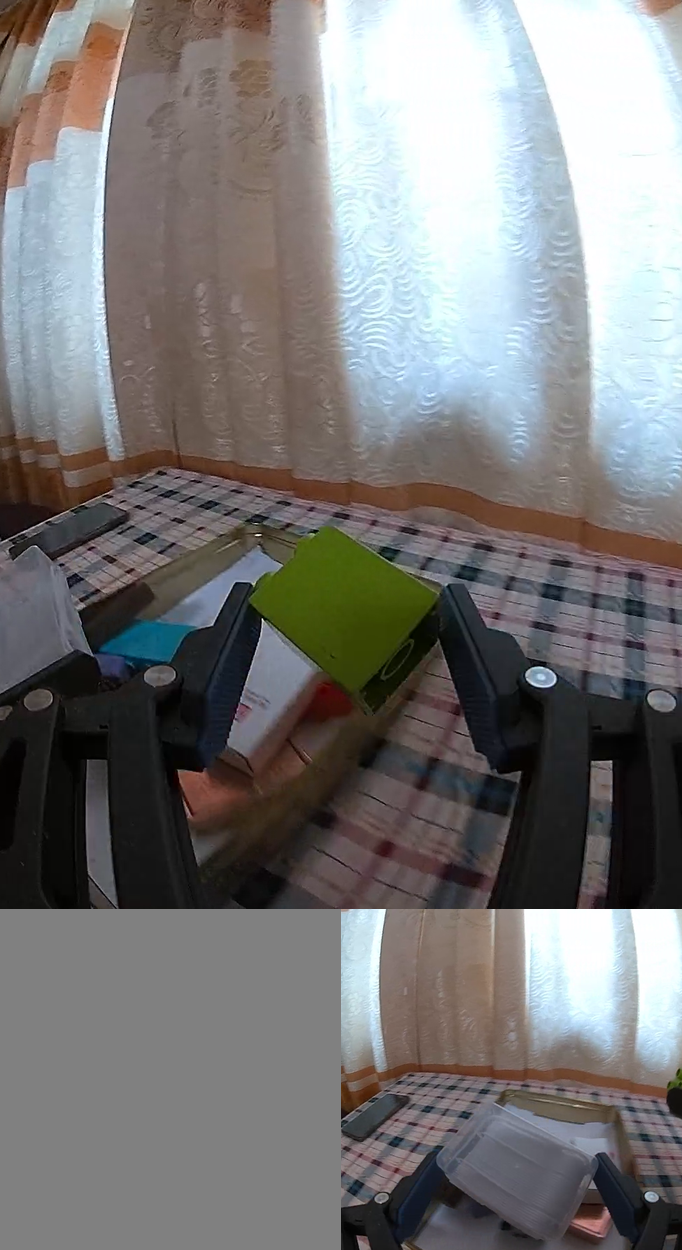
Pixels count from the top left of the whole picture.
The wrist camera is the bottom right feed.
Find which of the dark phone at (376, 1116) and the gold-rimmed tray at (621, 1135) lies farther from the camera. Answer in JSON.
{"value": "dark phone"}
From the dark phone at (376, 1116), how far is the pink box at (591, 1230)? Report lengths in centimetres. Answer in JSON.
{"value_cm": 39}
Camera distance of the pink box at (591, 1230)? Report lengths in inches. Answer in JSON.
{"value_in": 5}
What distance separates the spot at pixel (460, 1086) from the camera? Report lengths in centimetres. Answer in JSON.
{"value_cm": 49}
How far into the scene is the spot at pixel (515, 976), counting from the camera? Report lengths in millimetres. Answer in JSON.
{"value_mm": 414}
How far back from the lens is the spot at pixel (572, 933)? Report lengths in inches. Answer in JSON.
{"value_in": 14}
